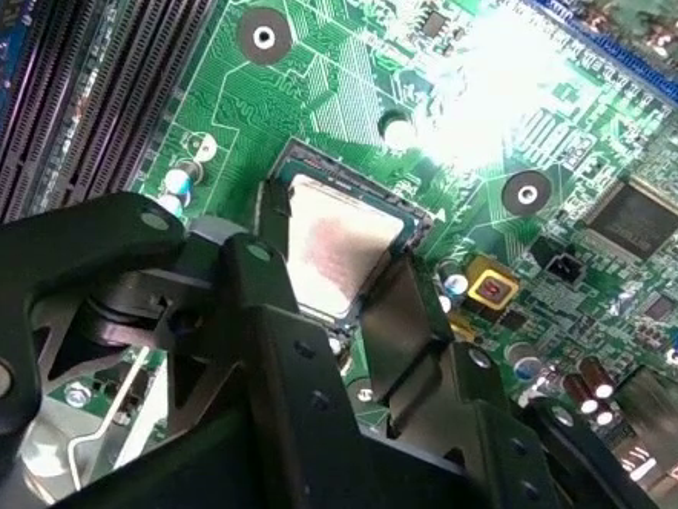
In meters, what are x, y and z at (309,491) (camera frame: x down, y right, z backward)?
(0.026, -0.003, -0.065)

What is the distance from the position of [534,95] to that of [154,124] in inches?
3.51

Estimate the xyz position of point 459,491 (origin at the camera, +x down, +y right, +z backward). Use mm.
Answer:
(35, 18, -90)

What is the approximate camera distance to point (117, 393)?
179 millimetres

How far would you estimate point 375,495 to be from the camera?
0.230ft

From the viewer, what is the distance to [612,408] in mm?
193

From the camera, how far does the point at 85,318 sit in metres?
0.101

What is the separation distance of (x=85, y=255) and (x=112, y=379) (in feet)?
0.324

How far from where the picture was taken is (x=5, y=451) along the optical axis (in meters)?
0.060

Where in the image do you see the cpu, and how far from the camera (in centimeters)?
(338, 249), 15.5 centimeters

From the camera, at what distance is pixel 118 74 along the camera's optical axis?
0.136 metres

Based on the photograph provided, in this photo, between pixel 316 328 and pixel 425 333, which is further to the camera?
pixel 425 333

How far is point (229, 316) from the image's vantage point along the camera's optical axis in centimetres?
9.9

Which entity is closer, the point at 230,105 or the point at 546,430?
the point at 546,430

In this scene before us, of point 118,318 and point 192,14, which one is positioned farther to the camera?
point 192,14

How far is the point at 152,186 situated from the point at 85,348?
59mm

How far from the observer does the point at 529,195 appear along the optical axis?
0.158 metres

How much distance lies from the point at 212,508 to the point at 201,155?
10.1 cm
